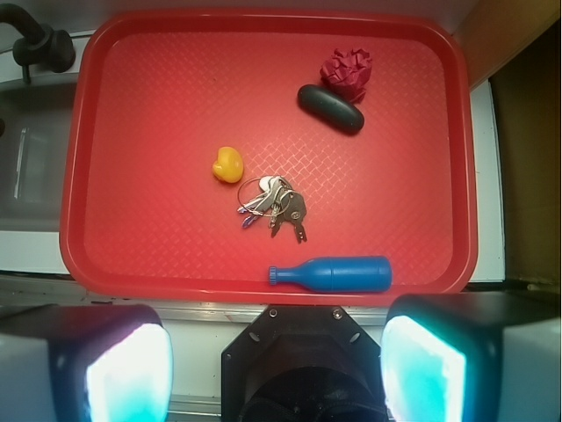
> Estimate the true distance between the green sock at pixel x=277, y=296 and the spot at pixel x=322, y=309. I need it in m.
not visible
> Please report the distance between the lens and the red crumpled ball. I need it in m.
0.278
